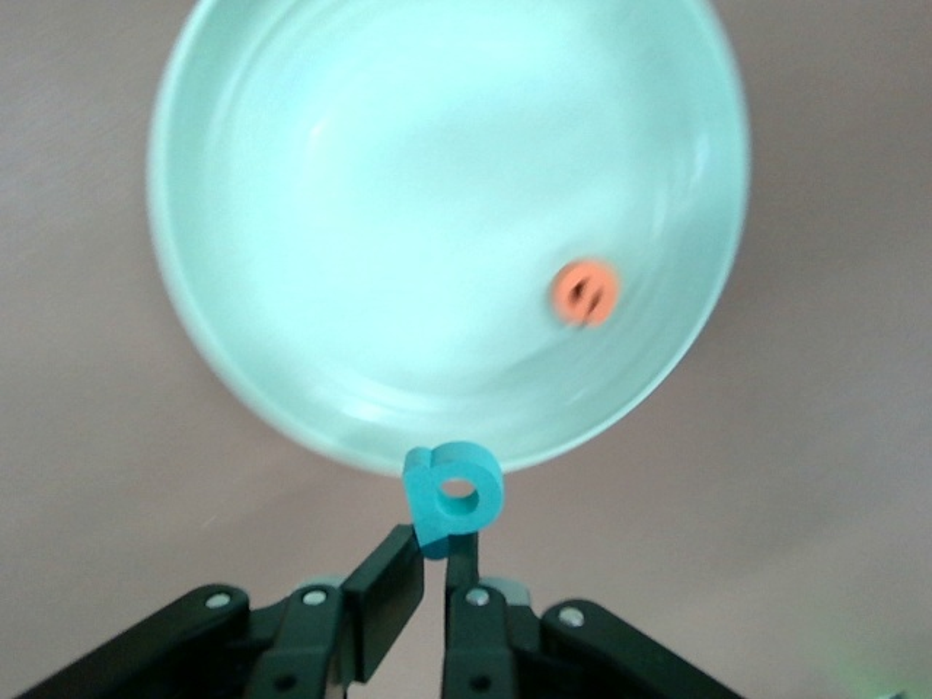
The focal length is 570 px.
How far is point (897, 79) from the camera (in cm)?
21.5
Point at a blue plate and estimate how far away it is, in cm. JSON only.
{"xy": [380, 174], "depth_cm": 19.7}
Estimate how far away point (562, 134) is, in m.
0.20
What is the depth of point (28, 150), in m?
0.19
